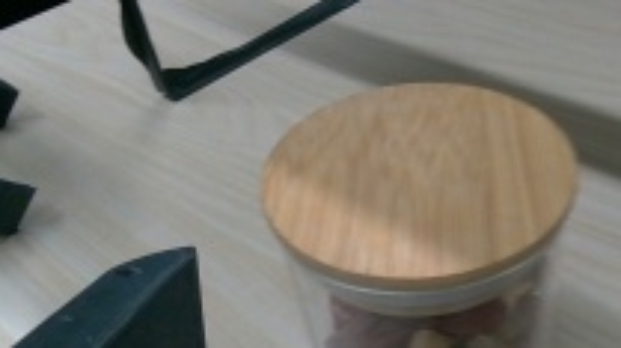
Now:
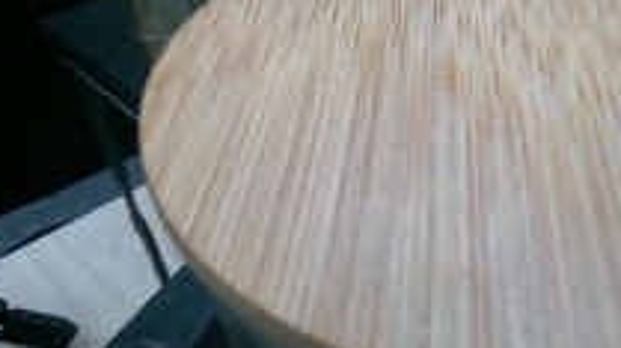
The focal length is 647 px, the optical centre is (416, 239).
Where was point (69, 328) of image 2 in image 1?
[7, 89]
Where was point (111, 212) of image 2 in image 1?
[56, 14]
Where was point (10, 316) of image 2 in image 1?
out of view
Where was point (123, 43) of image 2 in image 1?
out of view
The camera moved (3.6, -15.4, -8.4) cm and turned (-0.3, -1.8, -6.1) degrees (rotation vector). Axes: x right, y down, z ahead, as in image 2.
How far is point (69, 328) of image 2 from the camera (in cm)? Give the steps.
Same point in image 1: (7, 89)
Lens distortion: small
With the camera's turn undone = (7, 89) rotated by (0.3, 1.8, 6.1) degrees = (52, 47)
Parallax in y = 47 - 328 = -281 px
Pixels from centre = 47 - 239 = -192 px
Depth = (focal length * move down - pixels from centre * move ahead) / parallax = (647 * (-15.4) - (-192) * (-8.4)) / (-281) = (-9963.8 - 1612.8) / (-281) = -11576.6 / (-281) = 41.2 cm
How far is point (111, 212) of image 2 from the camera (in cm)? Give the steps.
Same point in image 1: (56, 14)
Lens distortion: small
With the camera's turn undone = (56, 14) rotated by (0.3, 1.8, 6.1) degrees = (107, -22)
Parallax in y = -22 - 212 = -234 px
Pixels from centre = -22 - 239 = -261 px
Depth = (focal length * move down - pixels from centre * move ahead) / parallax = (647 * (-15.4) - (-261) * (-8.4)) / (-234) = (-9963.8 - 2192.4) / (-234) = -12156.2 / (-234) = 51.9 cm
